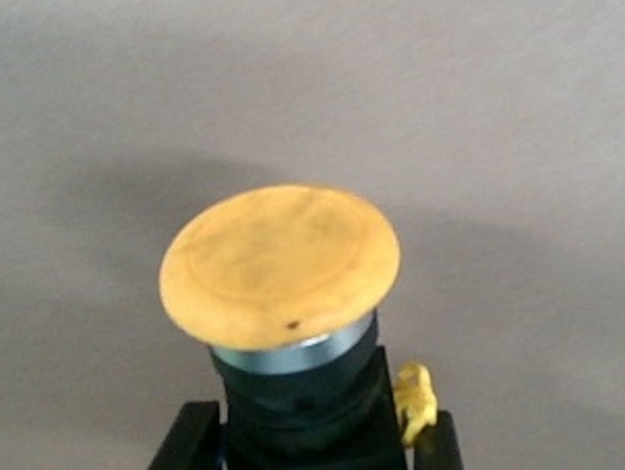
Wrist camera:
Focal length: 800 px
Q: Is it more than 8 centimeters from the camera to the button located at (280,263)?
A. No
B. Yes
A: B
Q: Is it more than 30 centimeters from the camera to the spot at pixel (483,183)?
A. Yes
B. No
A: B
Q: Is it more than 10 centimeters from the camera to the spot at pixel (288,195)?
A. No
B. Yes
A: B
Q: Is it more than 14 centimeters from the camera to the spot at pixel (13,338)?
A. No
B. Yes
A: B
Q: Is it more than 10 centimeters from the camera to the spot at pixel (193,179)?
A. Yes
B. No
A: A
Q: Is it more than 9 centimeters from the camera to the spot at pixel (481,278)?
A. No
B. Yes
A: B
